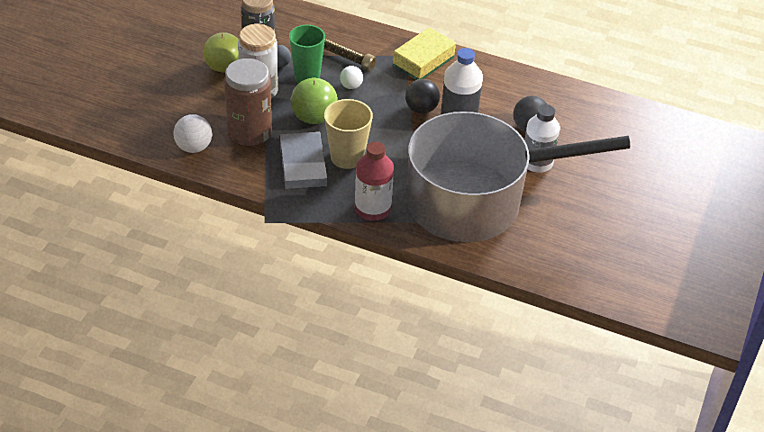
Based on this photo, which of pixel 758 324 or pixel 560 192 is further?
pixel 560 192

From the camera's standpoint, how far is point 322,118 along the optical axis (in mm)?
2284

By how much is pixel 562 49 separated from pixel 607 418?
1259 mm

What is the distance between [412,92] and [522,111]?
7.95 inches

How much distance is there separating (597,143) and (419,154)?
0.304m

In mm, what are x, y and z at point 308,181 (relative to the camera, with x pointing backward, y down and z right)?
(-2197, -59, -126)

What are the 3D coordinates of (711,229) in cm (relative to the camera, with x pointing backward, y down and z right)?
(-217.9, 2.2, 55.9)

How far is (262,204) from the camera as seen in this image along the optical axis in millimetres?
2177

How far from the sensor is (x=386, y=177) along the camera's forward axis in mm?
2096

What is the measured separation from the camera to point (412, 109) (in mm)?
2332

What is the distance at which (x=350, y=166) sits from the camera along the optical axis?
2.241 meters

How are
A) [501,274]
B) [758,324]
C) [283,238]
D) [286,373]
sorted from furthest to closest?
[283,238] > [286,373] > [501,274] > [758,324]

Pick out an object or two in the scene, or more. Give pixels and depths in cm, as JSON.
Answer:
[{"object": "ball", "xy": [422, 96], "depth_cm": 230.6}, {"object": "sponge", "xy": [423, 54], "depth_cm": 241.3}]

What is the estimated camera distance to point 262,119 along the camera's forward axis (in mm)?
2234

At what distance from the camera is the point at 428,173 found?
88.14 inches

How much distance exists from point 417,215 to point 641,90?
1.571 m

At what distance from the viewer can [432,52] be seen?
241.8 cm

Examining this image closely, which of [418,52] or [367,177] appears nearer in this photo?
[367,177]
